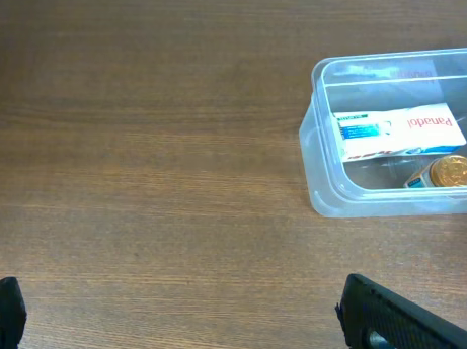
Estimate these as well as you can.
Determine the displacement, expressed in the gripper frame, that brings the fingertips to the container near (379, 82). Use a full sentence.
The move that takes the tool tip to the container near (379, 82), in its own frame, is 19 centimeters right, 2 centimeters up and 25 centimeters forward.
